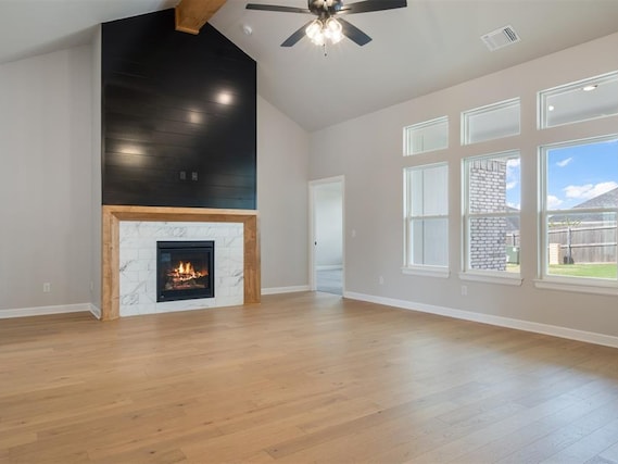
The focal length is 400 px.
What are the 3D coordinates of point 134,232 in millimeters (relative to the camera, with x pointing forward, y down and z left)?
(5574, -1, 2471)

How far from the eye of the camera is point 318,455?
2068mm

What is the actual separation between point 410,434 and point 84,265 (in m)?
5.25

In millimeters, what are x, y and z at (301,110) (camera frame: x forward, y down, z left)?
(7433, -2258, 147)

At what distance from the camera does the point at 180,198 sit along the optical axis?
5.76 m

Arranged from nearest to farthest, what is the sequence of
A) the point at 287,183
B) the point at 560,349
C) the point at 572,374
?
the point at 572,374, the point at 560,349, the point at 287,183

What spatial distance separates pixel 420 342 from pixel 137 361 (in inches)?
110

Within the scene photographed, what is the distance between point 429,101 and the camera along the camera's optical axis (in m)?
5.89

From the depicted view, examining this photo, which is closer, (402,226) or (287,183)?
(402,226)

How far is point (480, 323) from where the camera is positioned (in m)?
5.17

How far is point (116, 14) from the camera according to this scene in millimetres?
5127

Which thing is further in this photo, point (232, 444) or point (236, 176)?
point (236, 176)

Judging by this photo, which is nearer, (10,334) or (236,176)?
(10,334)

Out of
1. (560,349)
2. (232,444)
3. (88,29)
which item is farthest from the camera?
(88,29)

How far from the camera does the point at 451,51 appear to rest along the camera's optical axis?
16.2 feet

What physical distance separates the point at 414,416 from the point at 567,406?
3.56 feet

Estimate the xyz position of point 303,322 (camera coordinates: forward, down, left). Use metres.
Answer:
(5.20, 1.17, 0.07)

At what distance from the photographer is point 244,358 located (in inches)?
145

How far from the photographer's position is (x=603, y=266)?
4.32 meters

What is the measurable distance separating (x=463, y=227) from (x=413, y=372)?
2.82 meters

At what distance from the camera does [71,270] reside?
5.70m

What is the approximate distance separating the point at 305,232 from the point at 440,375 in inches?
197

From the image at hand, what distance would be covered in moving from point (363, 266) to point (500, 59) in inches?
143
